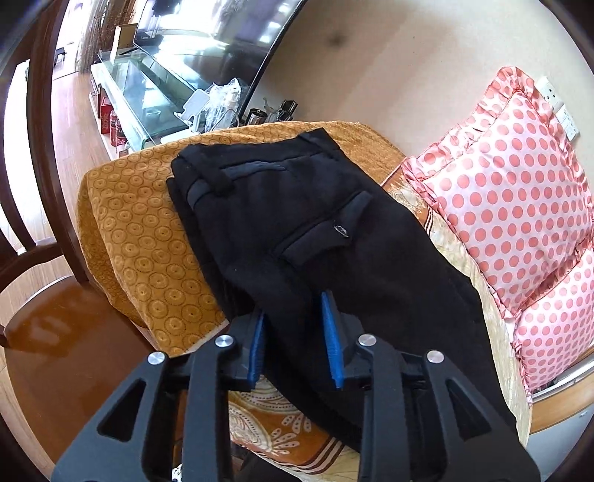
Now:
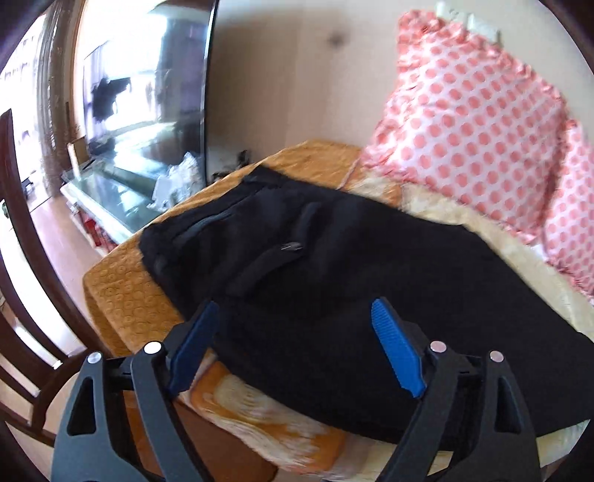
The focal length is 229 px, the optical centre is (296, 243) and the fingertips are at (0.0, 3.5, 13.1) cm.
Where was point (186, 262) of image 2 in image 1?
[228, 201]
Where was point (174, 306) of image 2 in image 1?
[192, 250]
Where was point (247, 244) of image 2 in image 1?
[298, 208]
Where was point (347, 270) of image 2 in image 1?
[378, 278]
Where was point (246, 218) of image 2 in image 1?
[301, 180]
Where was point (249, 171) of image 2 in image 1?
[308, 129]
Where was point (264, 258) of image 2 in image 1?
[317, 231]
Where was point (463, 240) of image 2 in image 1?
[464, 293]
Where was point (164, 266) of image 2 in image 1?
[202, 196]
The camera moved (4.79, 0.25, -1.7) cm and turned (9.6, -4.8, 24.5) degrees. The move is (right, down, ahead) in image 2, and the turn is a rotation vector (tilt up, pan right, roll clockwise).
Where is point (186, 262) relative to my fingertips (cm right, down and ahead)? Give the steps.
In image 1: (228, 201)
Lens distortion: too large to triangulate
Depth by eye: about 14.6 cm
Right of the camera: about -7.6 cm
Down from the camera: about 1.3 cm
Offset = (right, down, depth) - fingertips = (-7.6, 1.3, 14.6) - (0.0, 3.5, 13.1) = (-7.6, -2.2, 1.5) cm
Between the fingers? no
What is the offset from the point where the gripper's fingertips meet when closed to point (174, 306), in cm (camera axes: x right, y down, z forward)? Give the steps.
In image 1: (192, 250)
Lens distortion: too large to triangulate
Depth by eye: about 14.1 cm
Right of the camera: about -8.6 cm
Down from the camera: about 4.5 cm
Offset = (right, down, depth) - fingertips = (-8.6, 4.5, 14.1) - (0.0, 3.5, 13.1) = (-8.6, 1.0, 1.0) cm
Between the fingers? no
